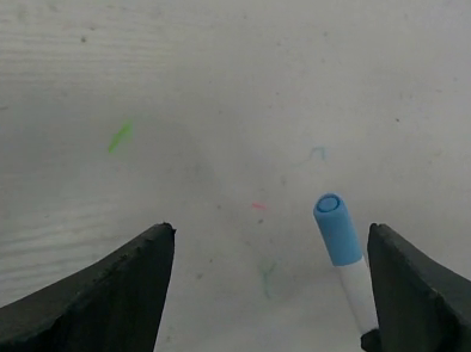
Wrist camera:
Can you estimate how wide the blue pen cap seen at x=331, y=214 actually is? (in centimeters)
approx. 1.2 cm
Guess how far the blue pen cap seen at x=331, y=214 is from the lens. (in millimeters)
approx. 173 mm
